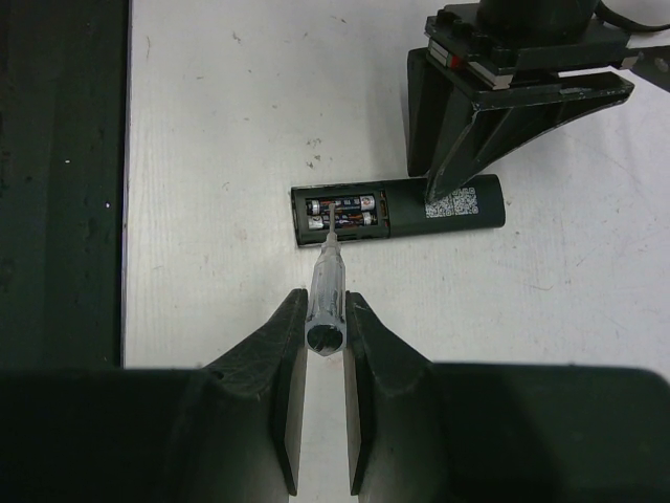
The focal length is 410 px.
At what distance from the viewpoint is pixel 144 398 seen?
33 mm

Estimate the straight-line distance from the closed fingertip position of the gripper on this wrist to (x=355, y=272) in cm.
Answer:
12.9

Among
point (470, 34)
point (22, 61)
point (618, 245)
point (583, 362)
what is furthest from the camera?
point (618, 245)

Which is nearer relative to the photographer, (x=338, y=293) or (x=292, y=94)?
(x=338, y=293)

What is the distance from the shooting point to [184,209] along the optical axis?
0.841 ft

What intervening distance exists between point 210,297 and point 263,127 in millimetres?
117

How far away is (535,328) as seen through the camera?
0.305 meters

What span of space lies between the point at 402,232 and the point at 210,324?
0.447 feet

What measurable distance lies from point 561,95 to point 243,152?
0.189 metres

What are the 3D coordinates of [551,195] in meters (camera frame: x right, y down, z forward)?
(0.173, -0.043, 0.325)

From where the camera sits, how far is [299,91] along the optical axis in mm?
285

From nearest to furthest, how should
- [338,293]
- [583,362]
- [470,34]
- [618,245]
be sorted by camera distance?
1. [338,293]
2. [470,34]
3. [583,362]
4. [618,245]

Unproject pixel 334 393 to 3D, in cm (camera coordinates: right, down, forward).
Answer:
(0.1, 9.2, 26.3)

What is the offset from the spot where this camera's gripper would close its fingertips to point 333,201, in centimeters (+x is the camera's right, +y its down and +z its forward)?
(0.3, -5.0, 11.9)

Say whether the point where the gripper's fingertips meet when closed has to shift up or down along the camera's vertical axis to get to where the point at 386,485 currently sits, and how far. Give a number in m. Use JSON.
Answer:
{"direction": "down", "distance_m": 0.017}

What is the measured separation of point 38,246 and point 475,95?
25.2 cm

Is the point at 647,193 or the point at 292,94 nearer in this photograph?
the point at 292,94

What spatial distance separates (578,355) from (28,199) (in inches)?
15.19

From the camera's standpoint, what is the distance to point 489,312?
298mm

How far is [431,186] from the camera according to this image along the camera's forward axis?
0.862ft

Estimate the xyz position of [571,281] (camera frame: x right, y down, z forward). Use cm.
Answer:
(18.5, 2.4, 31.8)

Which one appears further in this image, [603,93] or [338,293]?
[603,93]

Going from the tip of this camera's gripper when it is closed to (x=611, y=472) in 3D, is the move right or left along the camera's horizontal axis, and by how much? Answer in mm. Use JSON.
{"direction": "right", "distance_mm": 23}

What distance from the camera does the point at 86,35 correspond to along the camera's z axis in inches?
10.04

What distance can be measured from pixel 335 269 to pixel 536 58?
0.150m

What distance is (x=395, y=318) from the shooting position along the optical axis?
280 mm

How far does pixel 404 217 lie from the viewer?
276 millimetres
